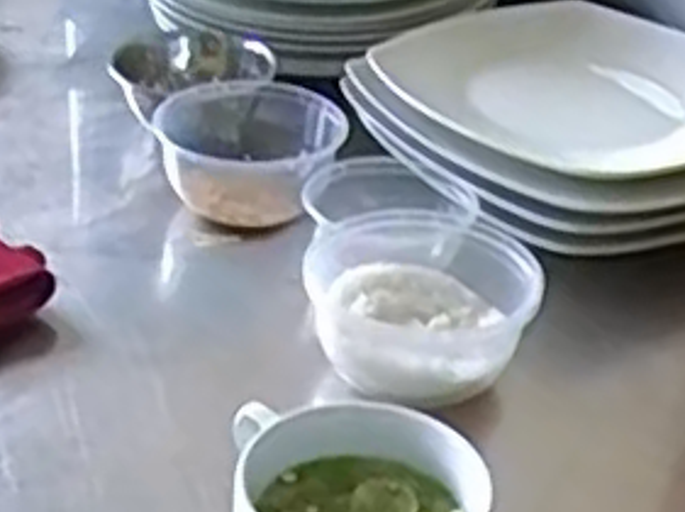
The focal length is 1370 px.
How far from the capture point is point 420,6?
3.414ft

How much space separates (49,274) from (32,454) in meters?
0.134

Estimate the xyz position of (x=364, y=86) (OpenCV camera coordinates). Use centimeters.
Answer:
(1.4, -11.1, 90.5)

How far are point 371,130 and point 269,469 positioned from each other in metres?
0.371

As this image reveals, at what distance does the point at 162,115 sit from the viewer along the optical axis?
84.5cm

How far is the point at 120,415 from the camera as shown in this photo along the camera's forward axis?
2.191ft

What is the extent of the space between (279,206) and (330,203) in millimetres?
39

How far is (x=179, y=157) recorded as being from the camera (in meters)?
0.832

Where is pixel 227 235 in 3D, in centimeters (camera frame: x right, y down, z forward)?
(-7.0, -1.3, 83.7)

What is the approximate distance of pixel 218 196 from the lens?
840 millimetres

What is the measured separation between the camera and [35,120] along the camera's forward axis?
905 millimetres

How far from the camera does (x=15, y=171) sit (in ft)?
2.901

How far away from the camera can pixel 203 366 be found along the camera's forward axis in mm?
706

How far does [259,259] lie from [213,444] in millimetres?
181

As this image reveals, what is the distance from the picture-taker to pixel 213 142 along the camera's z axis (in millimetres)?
871

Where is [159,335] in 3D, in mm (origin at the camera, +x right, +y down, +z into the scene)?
(-99, 43, 735)

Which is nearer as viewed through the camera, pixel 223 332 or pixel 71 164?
pixel 223 332

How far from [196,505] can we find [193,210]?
273mm

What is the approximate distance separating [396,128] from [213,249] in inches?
6.30
